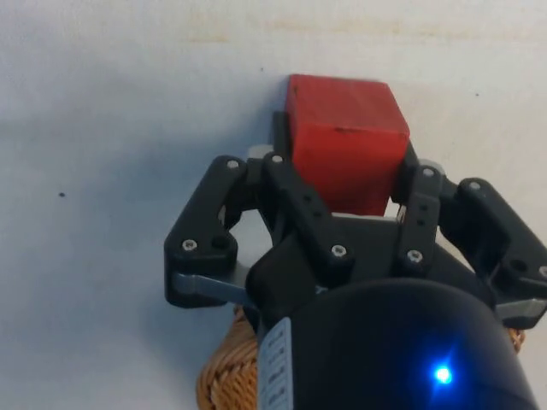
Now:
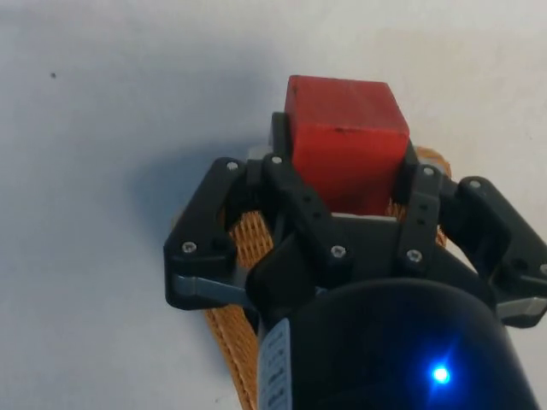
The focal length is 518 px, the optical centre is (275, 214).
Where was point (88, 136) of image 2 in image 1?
[99, 258]
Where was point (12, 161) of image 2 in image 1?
[5, 285]
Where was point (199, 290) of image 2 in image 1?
moved
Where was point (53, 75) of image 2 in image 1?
[62, 196]
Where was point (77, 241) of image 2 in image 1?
[76, 364]
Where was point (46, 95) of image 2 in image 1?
[52, 217]
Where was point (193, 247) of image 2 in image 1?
moved
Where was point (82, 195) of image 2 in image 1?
[86, 318]
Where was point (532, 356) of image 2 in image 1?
out of view
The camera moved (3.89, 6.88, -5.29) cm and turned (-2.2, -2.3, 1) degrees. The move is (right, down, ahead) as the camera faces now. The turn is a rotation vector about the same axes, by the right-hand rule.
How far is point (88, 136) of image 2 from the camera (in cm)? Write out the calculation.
Same point in image 1: (99, 258)
Lens distortion: small
With the camera's turn undone = (99, 258) rotated by (2.2, 2.3, -1) degrees = (123, 240)
Shift in y = 240 - 136 = 104 px
Pixels from centre = 240 - 214 = 26 px
Depth = (focal length * move down - pixels from centre * move ahead) / shift = (518 * 6.88 - 26 * (-5.29)) / 104 = (3563.84 - (-137.54)) / 104 = 3701.38 / 104 = 35.6 cm
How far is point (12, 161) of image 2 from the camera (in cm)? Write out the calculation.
Same point in image 1: (5, 285)
Lens distortion: small
With the camera's turn undone = (5, 285) rotated by (2.2, 2.3, -1) degrees = (33, 268)
Shift in y = 268 - 161 = 107 px
Pixels from centre = 268 - 214 = 54 px
Depth = (focal length * move down - pixels from centre * move ahead) / shift = (518 * 6.88 - 54 * (-5.29)) / 107 = (3563.84 - (-285.66)) / 107 = 3849.5 / 107 = 36.0 cm
